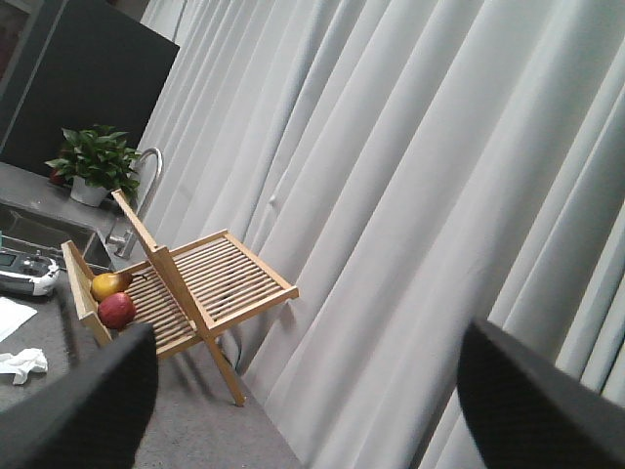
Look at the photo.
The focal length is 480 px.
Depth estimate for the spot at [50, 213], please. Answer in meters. From the viewpoint of this photo, the spot at [50, 213] is 1.761 m away.
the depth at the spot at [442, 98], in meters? The spot at [442, 98] has a depth from the camera of 0.877 m.
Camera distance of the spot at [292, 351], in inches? The spot at [292, 351] lies at roughly 40.3 in from the camera.
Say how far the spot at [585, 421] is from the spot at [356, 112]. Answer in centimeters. The spot at [356, 112] lies at a distance from the spot at [585, 421] of about 105.0 cm.
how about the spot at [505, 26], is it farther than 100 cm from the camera No
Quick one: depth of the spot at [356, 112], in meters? Measured from the camera, the spot at [356, 112] is 1.082 m away.
